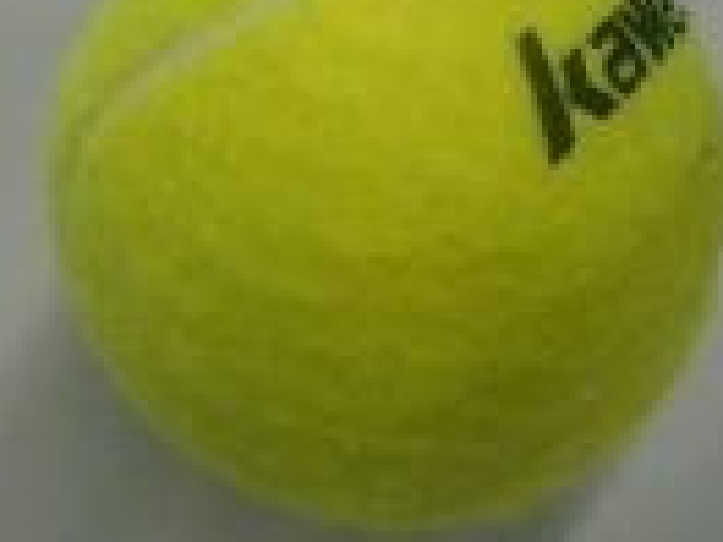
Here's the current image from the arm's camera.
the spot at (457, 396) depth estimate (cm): 9.3
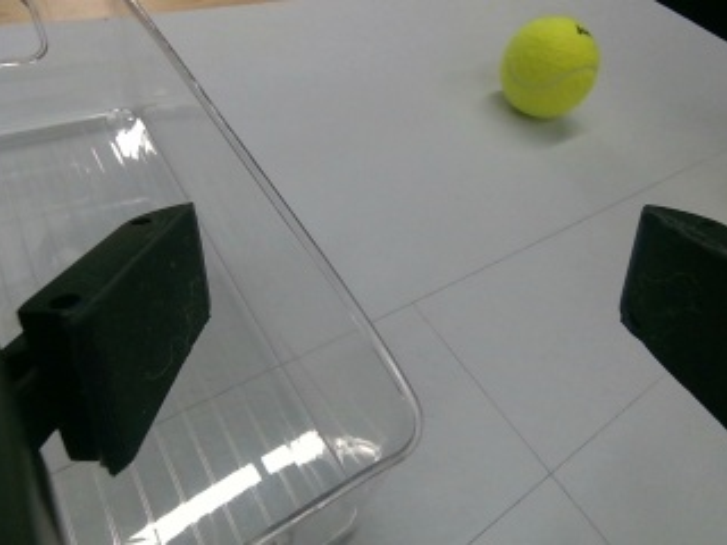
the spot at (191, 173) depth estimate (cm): 25.4
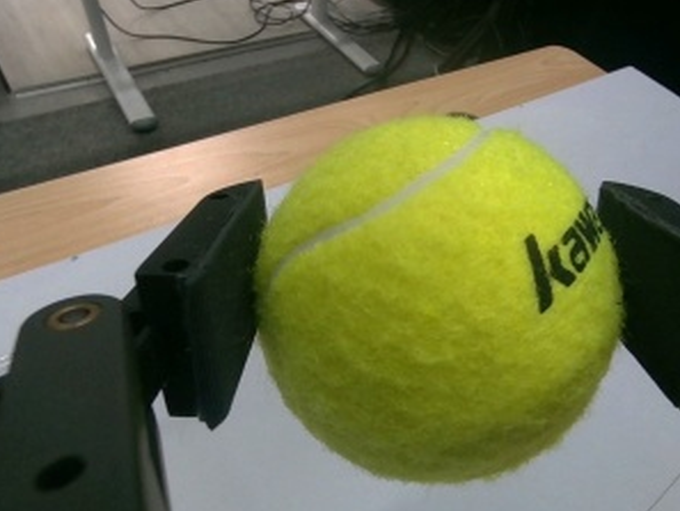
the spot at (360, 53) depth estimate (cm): 188.8
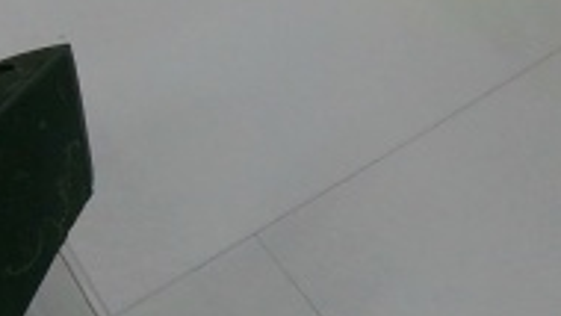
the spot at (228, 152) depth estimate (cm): 23.7
